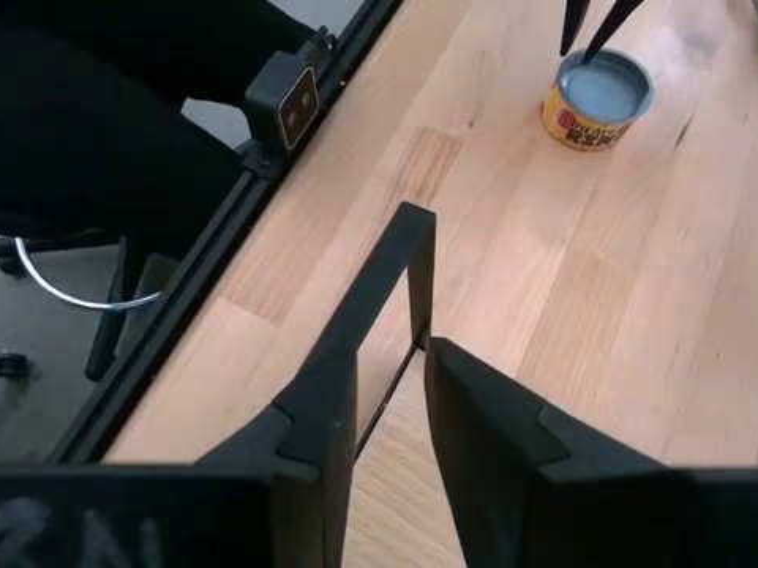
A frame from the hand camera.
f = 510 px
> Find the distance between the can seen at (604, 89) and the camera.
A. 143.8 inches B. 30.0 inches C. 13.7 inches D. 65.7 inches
C. 13.7 inches
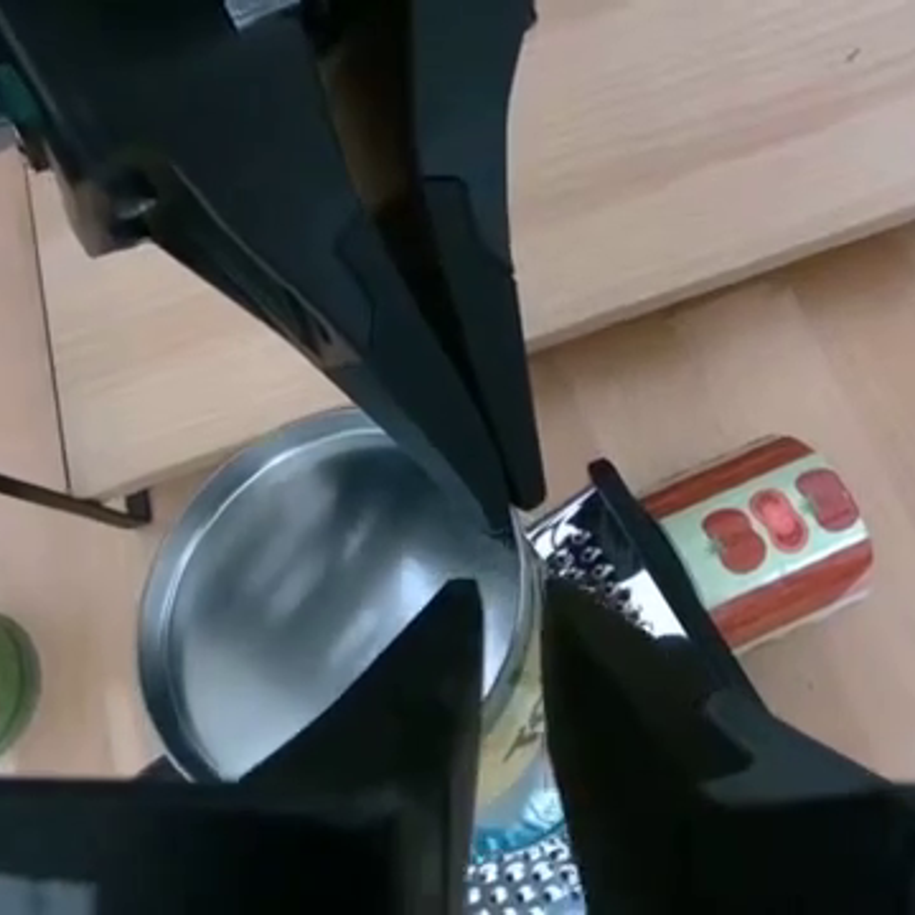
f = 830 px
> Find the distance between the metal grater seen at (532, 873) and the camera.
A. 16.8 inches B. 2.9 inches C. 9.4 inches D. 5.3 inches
C. 9.4 inches
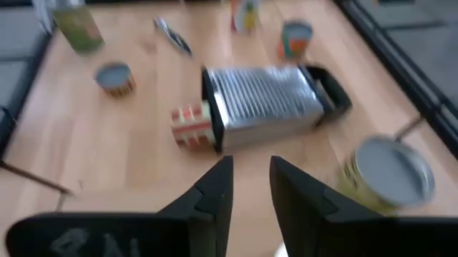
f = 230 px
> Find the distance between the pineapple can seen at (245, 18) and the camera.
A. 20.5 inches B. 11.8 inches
A. 20.5 inches
